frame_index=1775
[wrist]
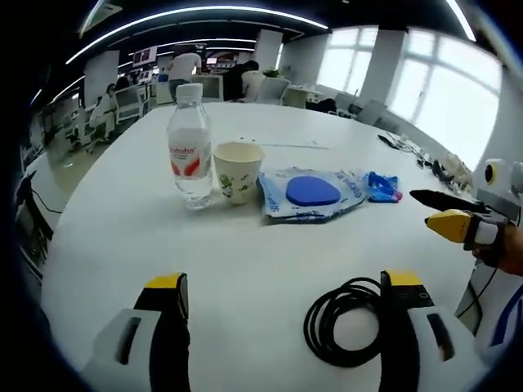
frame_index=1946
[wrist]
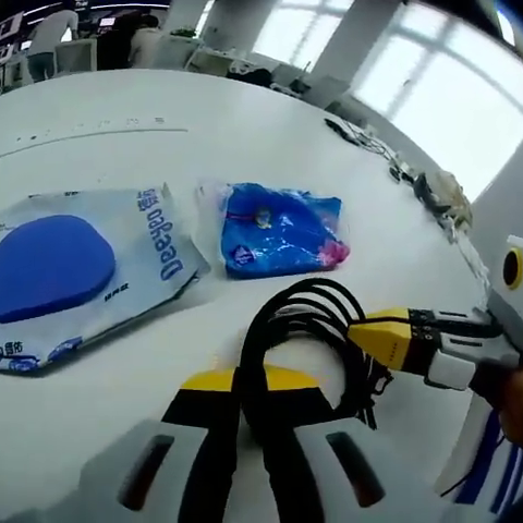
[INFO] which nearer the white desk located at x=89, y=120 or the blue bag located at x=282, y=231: the blue bag
